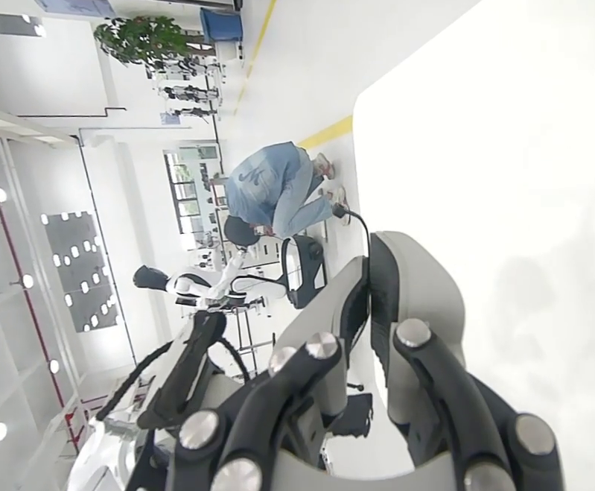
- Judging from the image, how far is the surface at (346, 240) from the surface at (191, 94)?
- It comes to 476.0 centimetres.
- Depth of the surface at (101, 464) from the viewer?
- Around 28.5 centimetres.
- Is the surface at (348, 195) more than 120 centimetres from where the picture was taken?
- Yes.
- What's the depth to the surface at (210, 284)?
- It's roughly 303.5 centimetres from the lens.
